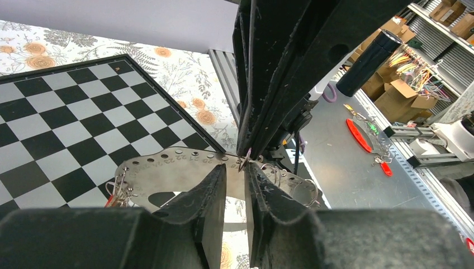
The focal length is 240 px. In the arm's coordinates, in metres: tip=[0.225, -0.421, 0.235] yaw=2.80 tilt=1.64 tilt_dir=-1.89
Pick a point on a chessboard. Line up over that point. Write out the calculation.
Chessboard: pixel (91, 116)
Where the gripper would land: (234, 167)
Offset right in the image ≈ -0.168 m
Offset up in the image ≈ 0.185 m
Image right, in the arm's axes = (cos(yaw), sin(yaw)) = (cos(2.80), sin(2.80)) = (-0.942, 0.335)
Image up, in the arm's axes = (-sin(yaw), cos(yaw)) = (-0.335, -0.942)
Move = offset right × image right + offset up × image up = -0.168 × (-0.942, 0.335) + 0.185 × (-0.335, -0.942) = (0.096, -0.231) m
Goal = tip + move = (0.225, -0.421) + (0.096, -0.231) = (0.321, -0.652) m
Distance to move = √(0.096² + (-0.231)²) = 0.250 m
Already lined up (within 0.02 m)? 0.250 ≥ 0.02, so no
